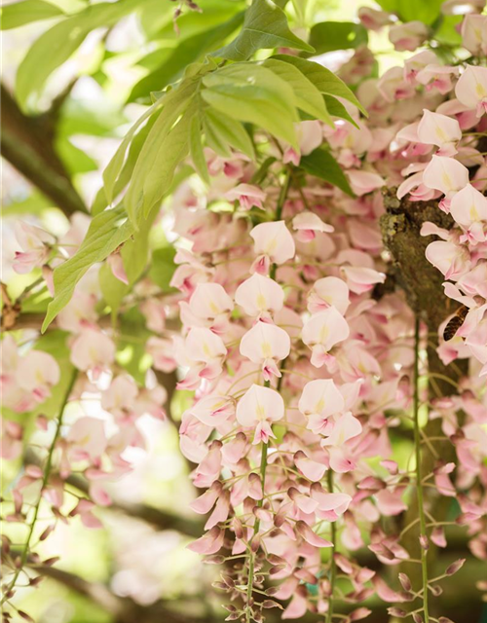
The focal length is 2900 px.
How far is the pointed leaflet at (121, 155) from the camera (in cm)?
125.7
